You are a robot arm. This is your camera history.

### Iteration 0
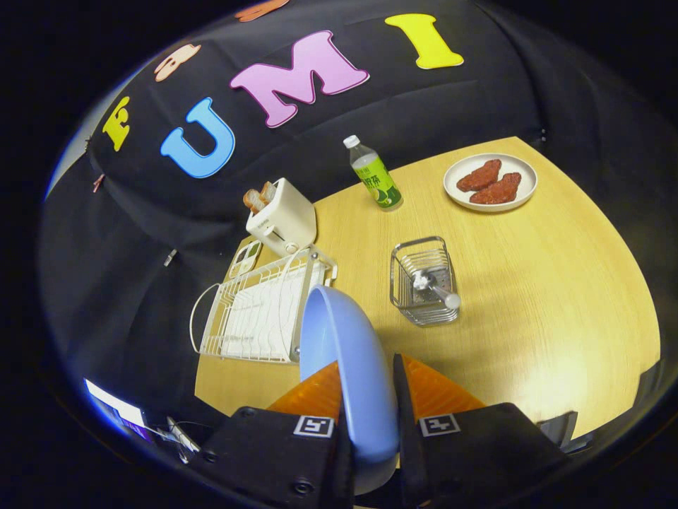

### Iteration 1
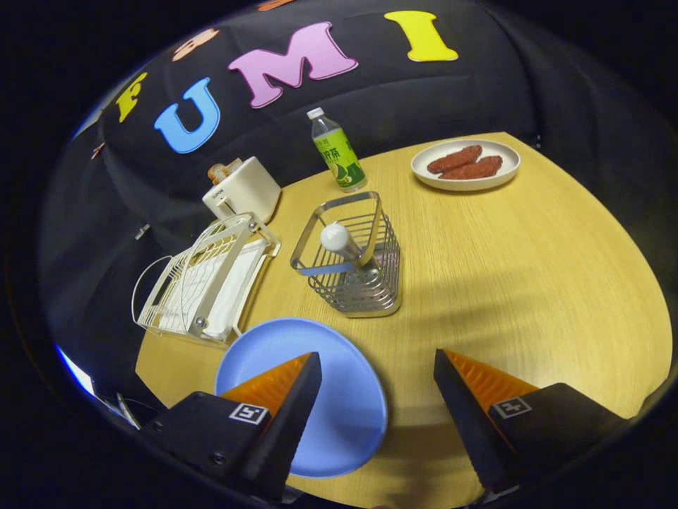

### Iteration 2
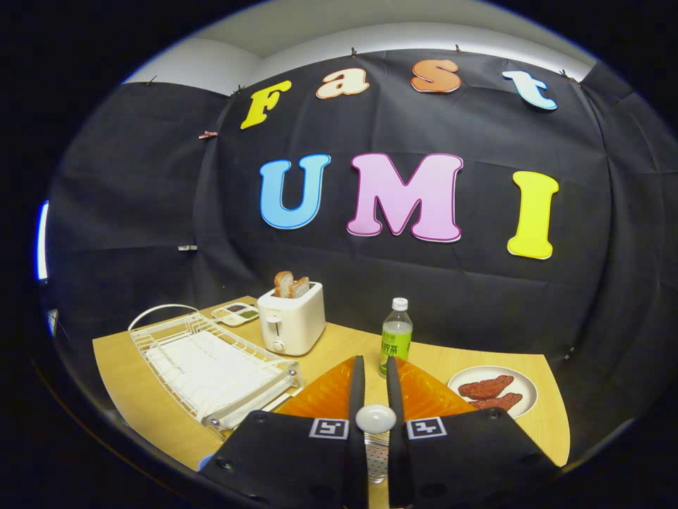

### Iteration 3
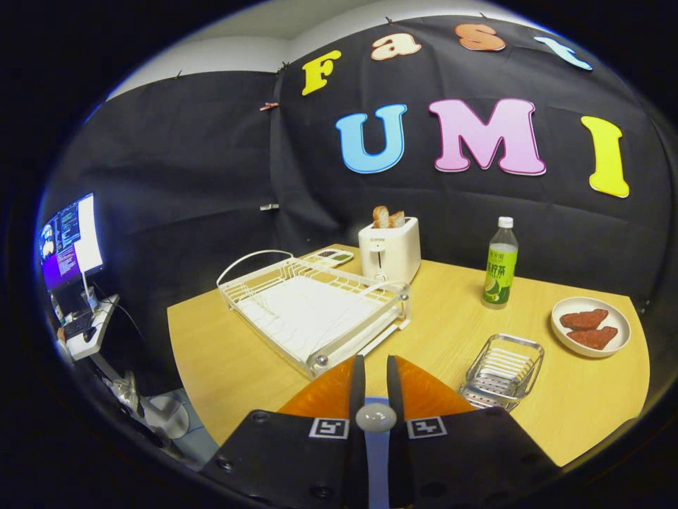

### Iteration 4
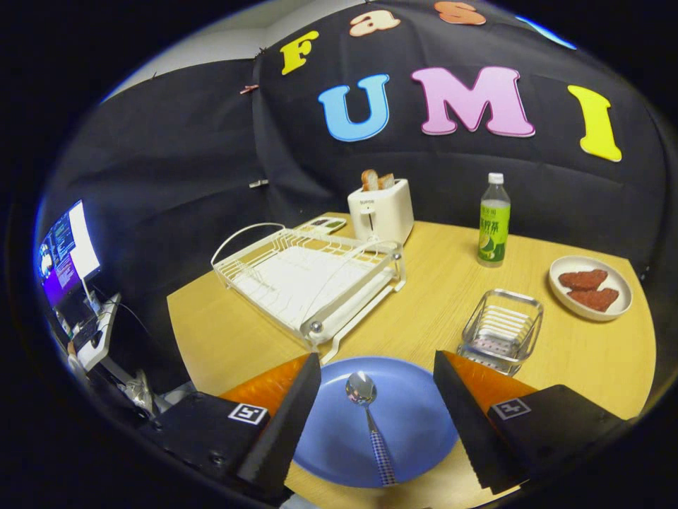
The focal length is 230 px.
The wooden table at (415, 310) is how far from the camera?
36.1 cm
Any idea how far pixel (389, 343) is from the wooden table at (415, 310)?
8.7 cm
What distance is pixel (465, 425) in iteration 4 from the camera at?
6.2 cm
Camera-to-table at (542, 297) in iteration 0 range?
21.7 cm
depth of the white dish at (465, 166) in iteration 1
33.1 cm
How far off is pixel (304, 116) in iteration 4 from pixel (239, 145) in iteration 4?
37.1 cm
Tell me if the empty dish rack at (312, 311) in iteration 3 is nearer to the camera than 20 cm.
No
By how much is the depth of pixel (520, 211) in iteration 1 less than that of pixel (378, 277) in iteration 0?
19.9 cm
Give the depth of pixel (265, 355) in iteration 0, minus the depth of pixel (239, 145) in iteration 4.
-48.7 cm
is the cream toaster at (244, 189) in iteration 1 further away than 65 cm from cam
No
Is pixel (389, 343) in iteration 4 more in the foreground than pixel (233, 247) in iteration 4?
Yes
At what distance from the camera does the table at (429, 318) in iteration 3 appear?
42.5 cm
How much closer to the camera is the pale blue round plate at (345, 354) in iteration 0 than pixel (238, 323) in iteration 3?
41.4 cm
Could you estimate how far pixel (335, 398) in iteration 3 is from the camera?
8.8 cm
